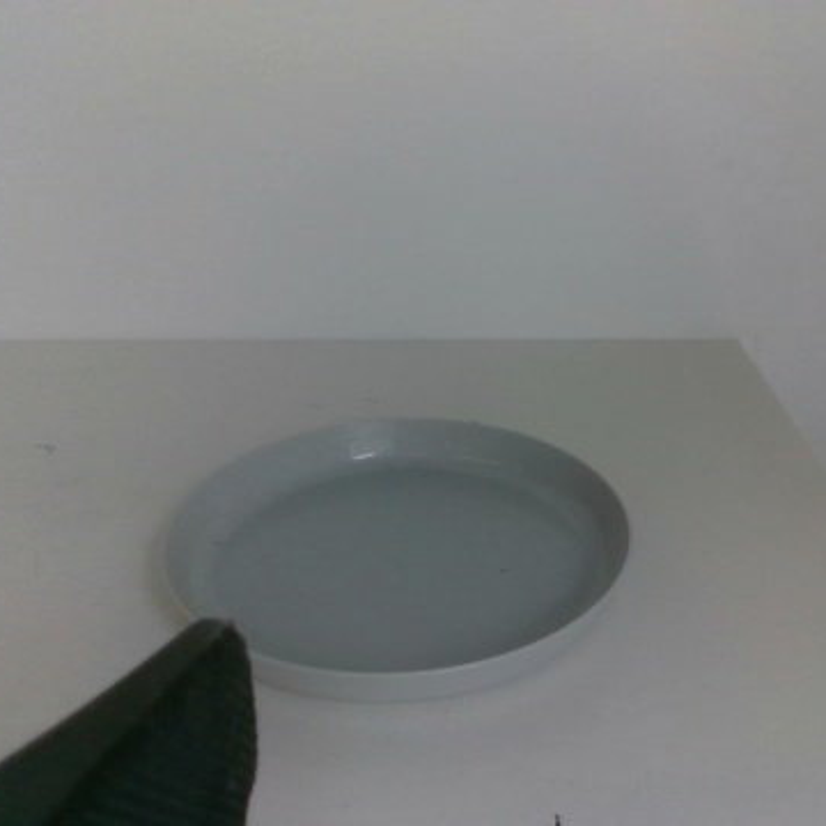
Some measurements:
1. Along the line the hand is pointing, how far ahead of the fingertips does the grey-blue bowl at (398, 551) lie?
28.8 cm
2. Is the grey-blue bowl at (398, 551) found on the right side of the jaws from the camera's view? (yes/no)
no
